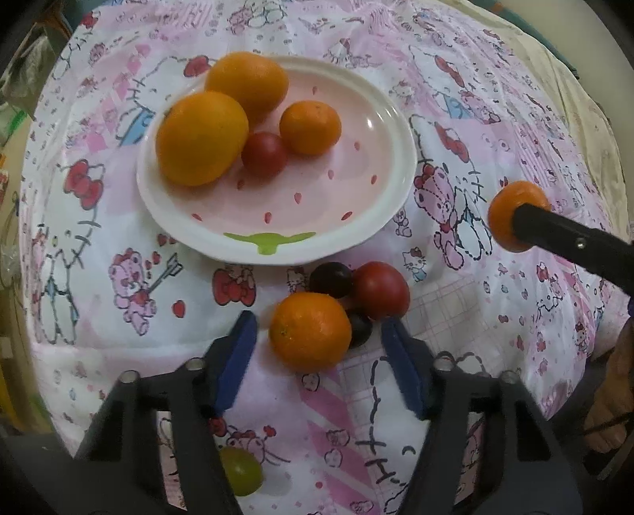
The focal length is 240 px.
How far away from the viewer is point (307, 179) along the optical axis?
165 millimetres

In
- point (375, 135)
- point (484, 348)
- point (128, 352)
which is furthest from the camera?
point (375, 135)

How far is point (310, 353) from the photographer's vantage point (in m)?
0.11

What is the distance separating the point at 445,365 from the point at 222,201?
150 mm

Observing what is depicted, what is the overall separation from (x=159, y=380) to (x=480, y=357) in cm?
18.7

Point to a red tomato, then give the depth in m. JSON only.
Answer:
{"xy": [380, 291], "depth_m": 0.131}

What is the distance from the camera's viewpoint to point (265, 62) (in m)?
0.14

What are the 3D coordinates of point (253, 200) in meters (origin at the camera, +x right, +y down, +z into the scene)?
(-0.043, -0.035, 0.153)

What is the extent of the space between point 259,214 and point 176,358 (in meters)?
0.10

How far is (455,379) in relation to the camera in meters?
0.07

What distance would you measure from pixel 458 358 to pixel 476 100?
31.1cm

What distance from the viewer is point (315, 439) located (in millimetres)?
116

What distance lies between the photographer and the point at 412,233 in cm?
16.4

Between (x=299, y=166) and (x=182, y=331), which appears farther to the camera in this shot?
(x=299, y=166)

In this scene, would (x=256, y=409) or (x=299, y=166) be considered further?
(x=299, y=166)

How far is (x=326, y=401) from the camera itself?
0.13m

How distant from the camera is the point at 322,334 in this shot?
0.11m

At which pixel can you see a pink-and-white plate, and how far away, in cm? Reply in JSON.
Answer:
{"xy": [357, 234], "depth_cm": 13.3}

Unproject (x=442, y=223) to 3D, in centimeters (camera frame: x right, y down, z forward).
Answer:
(9.3, -2.3, 16.6)

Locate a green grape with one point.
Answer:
(240, 472)
